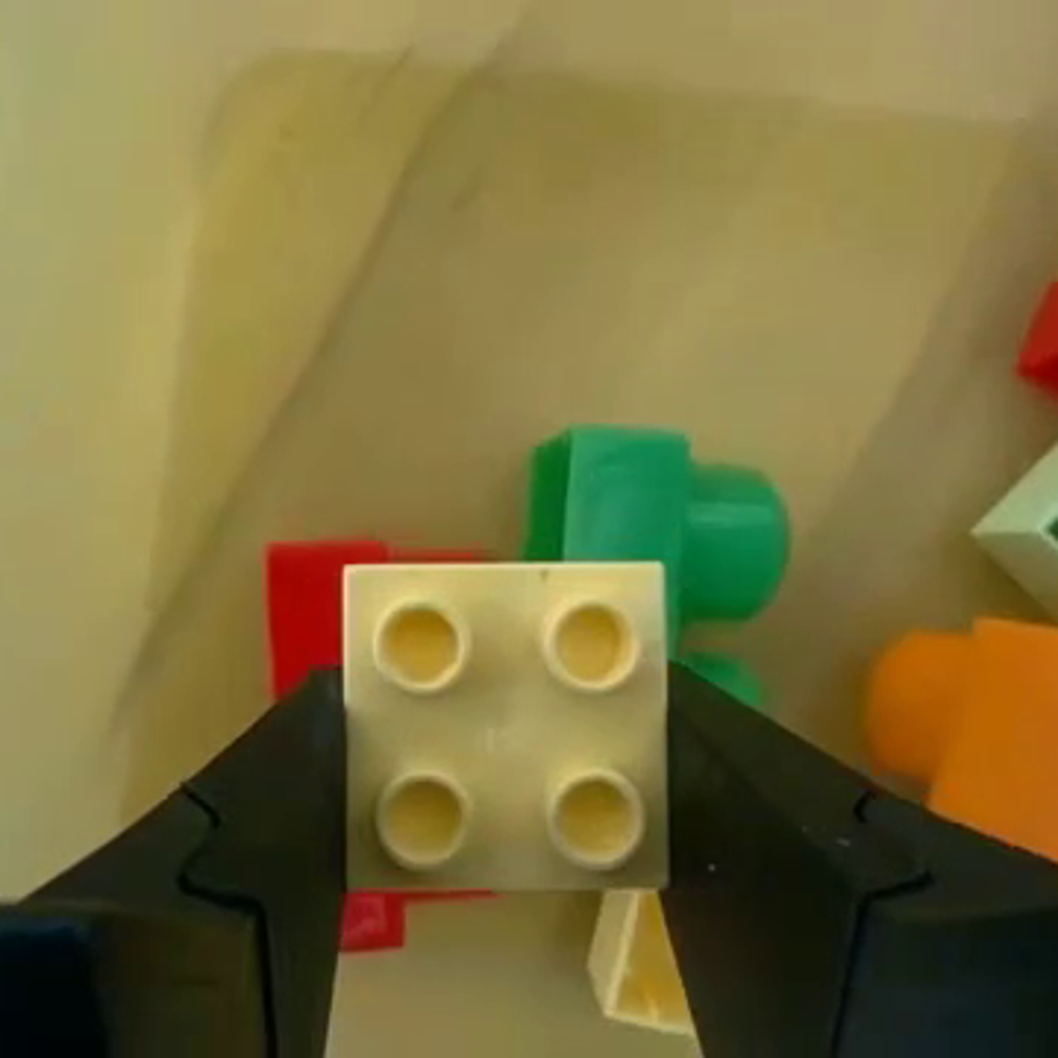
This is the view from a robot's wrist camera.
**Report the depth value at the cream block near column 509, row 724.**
The distance from the camera to the cream block near column 509, row 724 is 3.6 in.

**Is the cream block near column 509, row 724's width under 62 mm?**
yes

